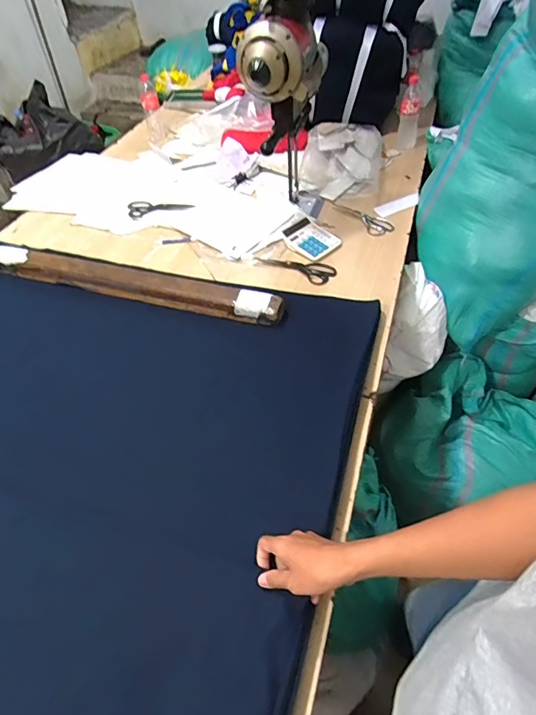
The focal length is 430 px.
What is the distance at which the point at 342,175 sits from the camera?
135.6 cm

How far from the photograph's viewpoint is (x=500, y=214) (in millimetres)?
1065

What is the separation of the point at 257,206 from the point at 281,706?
1.17m

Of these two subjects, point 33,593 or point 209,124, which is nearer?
point 33,593

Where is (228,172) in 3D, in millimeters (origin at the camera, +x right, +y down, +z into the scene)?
(-132, -612, 1424)

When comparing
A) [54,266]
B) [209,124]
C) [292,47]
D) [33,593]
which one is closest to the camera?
[33,593]

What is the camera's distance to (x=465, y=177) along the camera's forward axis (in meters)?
1.10

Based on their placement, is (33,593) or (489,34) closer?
(33,593)

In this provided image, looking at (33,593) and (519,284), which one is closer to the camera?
(33,593)

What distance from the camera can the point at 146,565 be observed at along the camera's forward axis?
630 mm

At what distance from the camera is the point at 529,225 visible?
103.1cm

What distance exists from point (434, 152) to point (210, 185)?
0.81 meters

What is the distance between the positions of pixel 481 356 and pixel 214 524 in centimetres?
105.9

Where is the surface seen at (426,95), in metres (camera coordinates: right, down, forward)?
(0.622, -1.028, 1.683)

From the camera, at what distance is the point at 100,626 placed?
23.18 inches

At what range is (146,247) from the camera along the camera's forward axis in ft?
4.01

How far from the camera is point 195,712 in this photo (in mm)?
549

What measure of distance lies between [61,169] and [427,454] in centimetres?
156.8

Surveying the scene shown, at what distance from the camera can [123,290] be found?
99.9 centimetres

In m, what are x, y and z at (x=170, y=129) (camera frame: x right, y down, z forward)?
(-0.387, -0.906, 1.704)

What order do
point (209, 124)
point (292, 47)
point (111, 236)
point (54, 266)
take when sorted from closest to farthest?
point (292, 47), point (54, 266), point (111, 236), point (209, 124)

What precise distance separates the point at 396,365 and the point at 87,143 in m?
2.25

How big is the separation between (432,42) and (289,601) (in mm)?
1890
